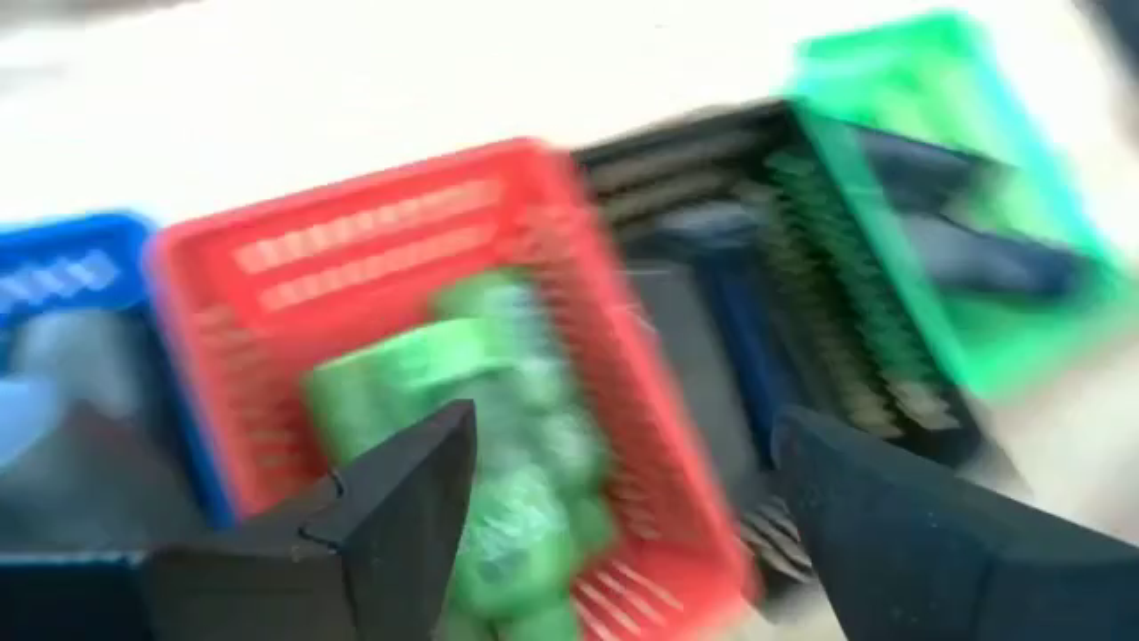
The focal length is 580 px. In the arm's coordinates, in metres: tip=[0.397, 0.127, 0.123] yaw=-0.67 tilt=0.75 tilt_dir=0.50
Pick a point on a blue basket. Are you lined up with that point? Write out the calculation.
Blue basket: pixel (68, 259)
Where the gripper would land, going straight down: (520, 465)
Offset right in the image ≈ -0.139 m
Offset up in the image ≈ 0.060 m
Image right, in the arm's axes = (cos(yaw), sin(yaw)) = (cos(-0.67), sin(-0.67)) = (0.784, -0.621)
Image up, in the arm's axes = (-sin(yaw), cos(yaw)) = (0.621, 0.784)
Move = offset right × image right + offset up × image up = -0.139 × (0.784, -0.621) + 0.060 × (0.621, 0.784) = (-0.072, 0.133) m
Goal = tip + move = (0.397, 0.127) + (-0.072, 0.133) = (0.325, 0.260) m
Length of the move = √((-0.072)² + 0.133²) = 0.151 m
Lined up (within 0.02 m)? 0.151 ≥ 0.02, so no
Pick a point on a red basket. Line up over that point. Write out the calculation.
Red basket: pixel (303, 275)
Where the gripper would land, going straight down: (520, 465)
Offset right in the image ≈ -0.072 m
Offset up in the image ≈ 0.063 m
Image right, in the arm's axes = (cos(yaw), sin(yaw)) = (cos(-0.67), sin(-0.67)) = (0.784, -0.621)
Image up, in the arm's axes = (-sin(yaw), cos(yaw)) = (0.621, 0.784)
Move = offset right × image right + offset up × image up = -0.072 × (0.784, -0.621) + 0.063 × (0.621, 0.784) = (-0.017, 0.094) m
Goal = tip + move = (0.397, 0.127) + (-0.017, 0.094) = (0.380, 0.221) m
Length of the move = √((-0.017)² + 0.094²) = 0.096 m
Lined up before the move (within 0.02 m)? 0.096 ≥ 0.02, so no
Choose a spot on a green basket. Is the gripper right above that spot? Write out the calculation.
Green basket: pixel (903, 79)
Where the gripper would land, going straight down: (520, 465)
Offset right in the image ≈ 0.279 m
Offset up in the image ≈ 0.274 m
Image right, in the arm's axes = (cos(yaw), sin(yaw)) = (cos(-0.67), sin(-0.67)) = (0.784, -0.621)
Image up, in the arm's axes = (-sin(yaw), cos(yaw)) = (0.621, 0.784)
Move = offset right × image right + offset up × image up = 0.279 × (0.784, -0.621) + 0.274 × (0.621, 0.784) = (0.389, 0.042) m
Goal = tip + move = (0.397, 0.127) + (0.389, 0.042) = (0.786, 0.169) m
Length of the move = √(0.389² + 0.042²) = 0.391 m
Lined up (within 0.02 m)? 0.391 ≥ 0.02, so no
